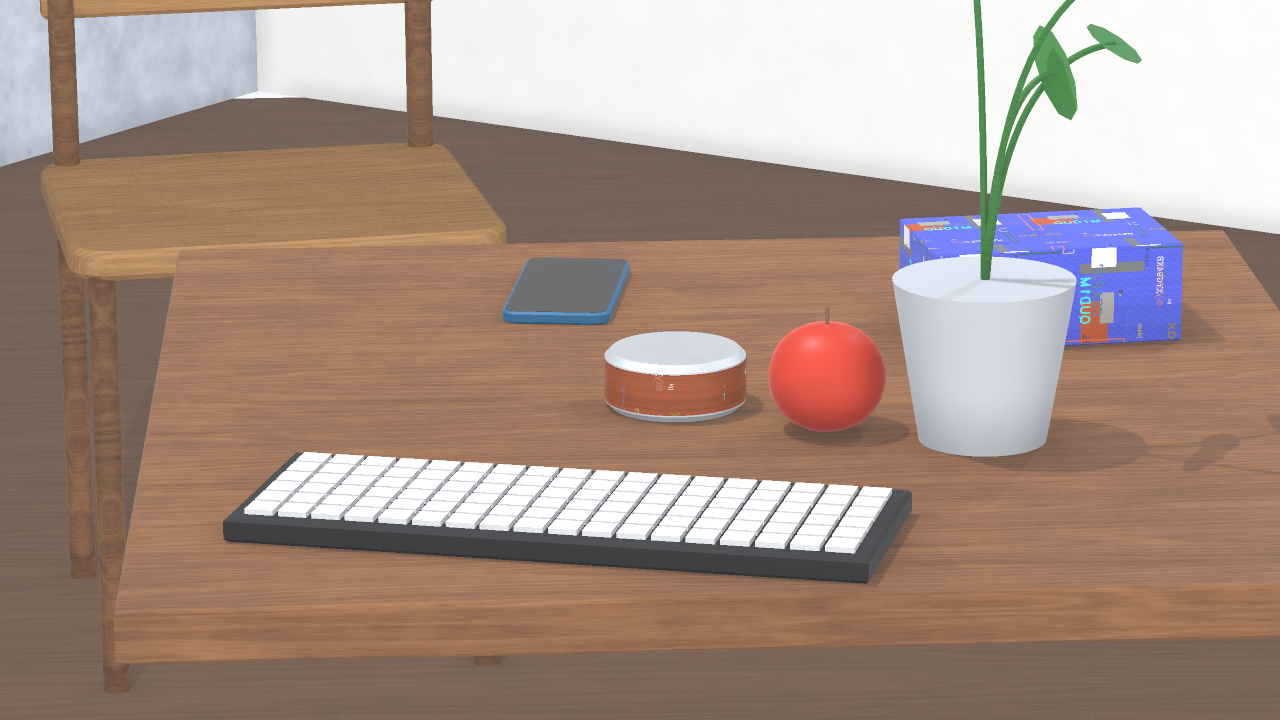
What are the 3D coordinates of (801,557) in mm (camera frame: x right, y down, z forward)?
(86, 105, 2518)

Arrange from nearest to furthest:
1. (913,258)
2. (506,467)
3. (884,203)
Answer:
(506,467), (913,258), (884,203)

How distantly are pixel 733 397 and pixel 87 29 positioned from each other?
448.2 cm

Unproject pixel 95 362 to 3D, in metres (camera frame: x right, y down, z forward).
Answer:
(-0.539, 0.002, 4.703)

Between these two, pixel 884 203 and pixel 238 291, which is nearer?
pixel 238 291

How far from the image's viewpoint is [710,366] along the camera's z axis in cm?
280.7

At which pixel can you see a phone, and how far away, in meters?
(566,291), 3.077 meters

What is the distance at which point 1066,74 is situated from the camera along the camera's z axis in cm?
273.6

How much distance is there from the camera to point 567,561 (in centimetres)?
254.9

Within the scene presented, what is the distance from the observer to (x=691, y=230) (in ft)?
21.814

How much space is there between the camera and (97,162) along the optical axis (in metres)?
5.045

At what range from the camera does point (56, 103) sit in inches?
197.35

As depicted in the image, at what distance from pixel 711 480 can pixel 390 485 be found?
7.02 inches

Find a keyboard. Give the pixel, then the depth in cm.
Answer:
(574, 517), 257.5 cm

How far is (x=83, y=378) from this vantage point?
5096 millimetres

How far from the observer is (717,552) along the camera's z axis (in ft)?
8.294

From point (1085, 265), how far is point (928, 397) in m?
0.257

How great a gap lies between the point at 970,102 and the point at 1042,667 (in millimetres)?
2099

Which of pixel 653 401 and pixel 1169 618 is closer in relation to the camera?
pixel 1169 618
